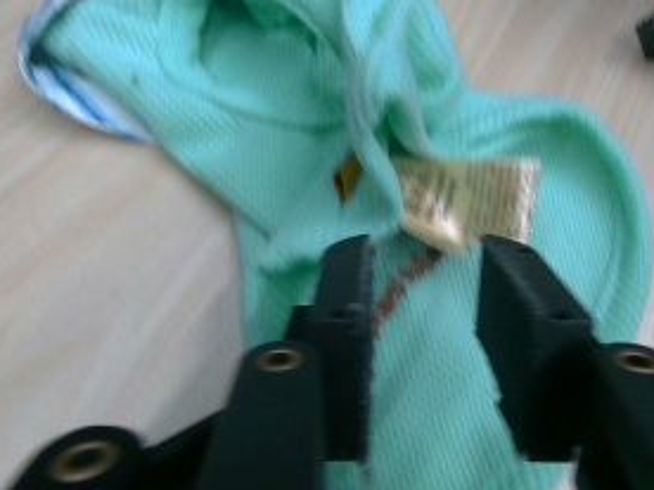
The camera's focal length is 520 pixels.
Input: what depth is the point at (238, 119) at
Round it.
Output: The point at (238, 119) sits 18 cm from the camera.
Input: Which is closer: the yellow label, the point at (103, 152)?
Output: Comparing the yellow label with the point at (103, 152), the nearer to the camera is the yellow label.
